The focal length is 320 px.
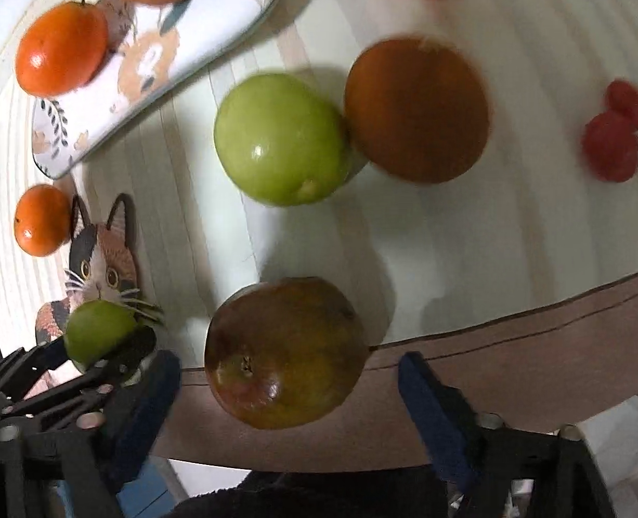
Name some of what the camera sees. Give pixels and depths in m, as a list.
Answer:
- red-green apple (284, 352): 0.104 m
- dark orange fruit (418, 110): 0.087 m

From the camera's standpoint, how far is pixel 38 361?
0.463ft

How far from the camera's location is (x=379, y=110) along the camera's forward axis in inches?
3.70

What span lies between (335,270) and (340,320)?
38 mm

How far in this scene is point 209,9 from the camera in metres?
0.149

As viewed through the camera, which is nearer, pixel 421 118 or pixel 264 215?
pixel 421 118

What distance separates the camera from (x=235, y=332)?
11.0 cm

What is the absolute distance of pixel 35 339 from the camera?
267 mm

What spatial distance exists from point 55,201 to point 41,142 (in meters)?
0.070

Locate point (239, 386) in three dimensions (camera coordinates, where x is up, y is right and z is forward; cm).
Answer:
(-4.6, -2.8, 10.8)

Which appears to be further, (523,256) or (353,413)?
(353,413)

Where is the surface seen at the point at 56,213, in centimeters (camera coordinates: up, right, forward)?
(3.8, -20.5, 19.0)

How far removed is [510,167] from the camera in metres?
0.121

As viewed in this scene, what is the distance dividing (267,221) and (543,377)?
0.162 meters

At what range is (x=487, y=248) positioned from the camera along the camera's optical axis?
12.9cm

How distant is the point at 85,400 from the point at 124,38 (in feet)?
0.825

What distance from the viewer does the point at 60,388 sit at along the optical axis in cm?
10.7

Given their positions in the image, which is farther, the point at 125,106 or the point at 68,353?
the point at 125,106
